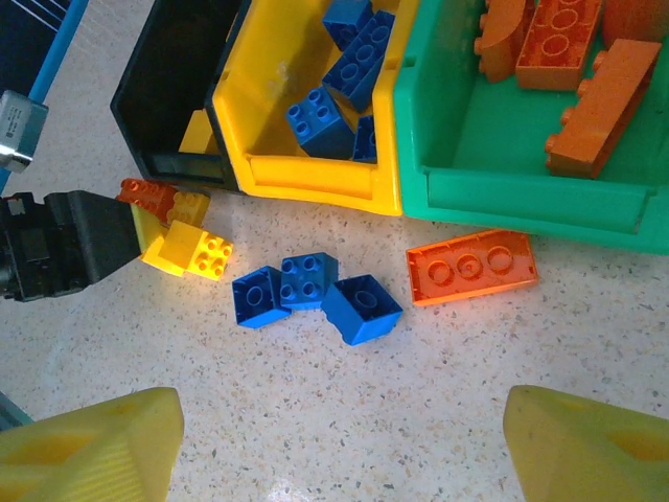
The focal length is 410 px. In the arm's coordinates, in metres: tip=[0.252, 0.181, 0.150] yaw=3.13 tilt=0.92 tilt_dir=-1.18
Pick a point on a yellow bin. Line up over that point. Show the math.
Yellow bin: at (284, 51)
Spot straight below the gripper: (467, 408)
Error right in the picture ≈ -0.085 m
Error up in the picture ≈ 0.230 m
Picture right, in the arm's axes = (cos(yaw), sin(yaw)) = (cos(3.13), sin(3.13)) = (-1.000, 0.012)
Picture up, in the arm's axes = (-sin(yaw), cos(yaw)) = (-0.012, -1.000)
Move = error right × picture right + error up × picture up = -0.085 × (-1.000, 0.012) + 0.230 × (-0.012, -1.000) = (0.082, -0.231) m
Goal = tip + move = (0.252, 0.181) + (0.082, -0.231) = (0.334, -0.050) m
Distance to move = √(0.082² + (-0.231)²) = 0.245 m
Lined up before moving (within 0.02 m)? 0.245 ≥ 0.02, so no
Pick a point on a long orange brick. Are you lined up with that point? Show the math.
Long orange brick: at (556, 49)
Spot straight below the gripper: (467, 408)
Error right in the picture ≈ 0.074 m
Error up in the picture ≈ 0.183 m
Picture right, in the arm's axes = (cos(yaw), sin(yaw)) = (cos(3.13), sin(3.13)) = (-1.000, 0.012)
Picture up, in the arm's axes = (-sin(yaw), cos(yaw)) = (-0.012, -1.000)
Move = error right × picture right + error up × picture up = 0.074 × (-1.000, 0.012) + 0.183 × (-0.012, -1.000) = (-0.076, -0.182) m
Goal = tip + move = (0.252, 0.181) + (-0.076, -0.182) = (0.176, -0.001) m
Distance to move = √((-0.076)² + (-0.182)²) = 0.197 m
Lined up (within 0.02 m)? 0.197 ≥ 0.02, so no
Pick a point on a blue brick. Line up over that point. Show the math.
Blue brick: at (356, 305)
Spot straight below the gripper: (467, 408)
Error right in the picture ≈ -0.048 m
Error up in the picture ≈ 0.053 m
Picture right, in the arm's axes = (cos(yaw), sin(yaw)) = (cos(3.13), sin(3.13)) = (-1.000, 0.012)
Picture up, in the arm's axes = (-sin(yaw), cos(yaw)) = (-0.012, -1.000)
Move = error right × picture right + error up × picture up = -0.048 × (-1.000, 0.012) + 0.053 × (-0.012, -1.000) = (0.047, -0.054) m
Goal = tip + move = (0.252, 0.181) + (0.047, -0.054) = (0.299, 0.127) m
Distance to move = √(0.047² + (-0.054)²) = 0.072 m
Lined up before moving (within 0.02 m)? 0.072 ≥ 0.02, so no
